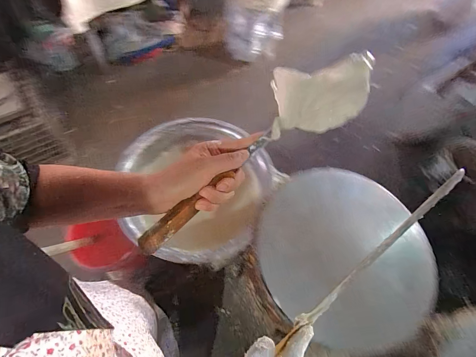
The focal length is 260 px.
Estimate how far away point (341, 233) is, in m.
0.55
